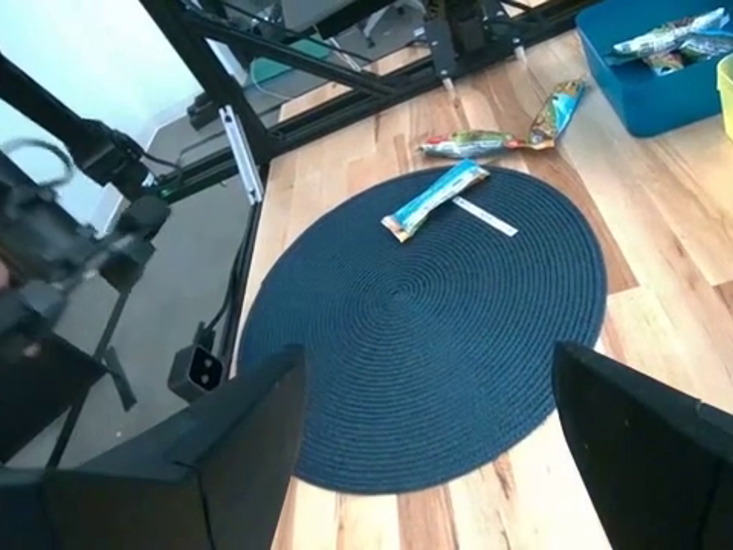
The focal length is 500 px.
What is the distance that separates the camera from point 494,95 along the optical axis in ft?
2.12

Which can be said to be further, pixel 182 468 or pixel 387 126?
pixel 387 126

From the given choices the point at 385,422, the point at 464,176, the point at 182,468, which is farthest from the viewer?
the point at 464,176

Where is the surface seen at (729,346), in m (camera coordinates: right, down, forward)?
(0.245, 0.048, 0.323)

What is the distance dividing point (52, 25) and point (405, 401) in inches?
141.80

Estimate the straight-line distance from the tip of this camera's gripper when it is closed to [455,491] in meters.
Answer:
0.27

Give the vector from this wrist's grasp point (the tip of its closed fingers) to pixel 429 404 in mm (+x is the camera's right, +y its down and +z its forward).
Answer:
(37, 85, 287)

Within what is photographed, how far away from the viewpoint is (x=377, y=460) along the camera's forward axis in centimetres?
38.5

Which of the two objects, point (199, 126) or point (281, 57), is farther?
point (199, 126)

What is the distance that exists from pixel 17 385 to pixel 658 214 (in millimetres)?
2227

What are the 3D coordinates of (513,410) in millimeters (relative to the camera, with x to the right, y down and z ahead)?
(109, 100, 362)

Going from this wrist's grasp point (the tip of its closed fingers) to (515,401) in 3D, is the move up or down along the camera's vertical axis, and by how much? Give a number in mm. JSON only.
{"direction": "down", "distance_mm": 76}

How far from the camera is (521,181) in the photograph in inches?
20.26

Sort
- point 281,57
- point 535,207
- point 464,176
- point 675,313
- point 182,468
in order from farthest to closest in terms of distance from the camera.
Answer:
point 281,57 > point 464,176 > point 535,207 > point 675,313 > point 182,468

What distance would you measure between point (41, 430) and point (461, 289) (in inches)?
86.06

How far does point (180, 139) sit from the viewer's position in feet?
11.53

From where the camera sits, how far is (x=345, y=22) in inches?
39.82

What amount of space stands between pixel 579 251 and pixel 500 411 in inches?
6.37

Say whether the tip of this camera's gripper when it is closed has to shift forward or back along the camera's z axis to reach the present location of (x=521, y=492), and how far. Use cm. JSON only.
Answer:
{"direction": "forward", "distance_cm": 21.4}

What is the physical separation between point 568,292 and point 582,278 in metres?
0.02

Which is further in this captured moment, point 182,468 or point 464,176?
point 464,176

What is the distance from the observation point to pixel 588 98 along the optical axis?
55.4cm

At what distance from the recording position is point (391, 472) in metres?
0.37

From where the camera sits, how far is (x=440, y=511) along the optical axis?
1.112ft

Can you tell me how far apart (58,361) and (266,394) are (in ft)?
7.40

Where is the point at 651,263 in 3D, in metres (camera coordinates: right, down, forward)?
(0.229, -0.009, 0.388)

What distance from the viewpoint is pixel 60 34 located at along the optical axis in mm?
3051
